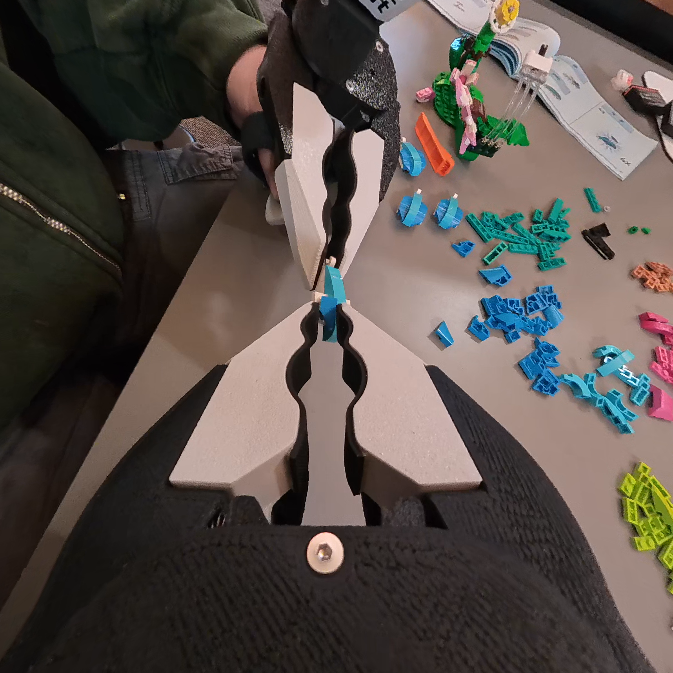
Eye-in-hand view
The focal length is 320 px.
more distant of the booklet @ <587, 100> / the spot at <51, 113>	booklet @ <587, 100>
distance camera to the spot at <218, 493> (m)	0.06
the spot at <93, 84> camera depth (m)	0.23
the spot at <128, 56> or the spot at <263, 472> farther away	spot at <128, 56>
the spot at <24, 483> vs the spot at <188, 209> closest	spot at <24, 483>
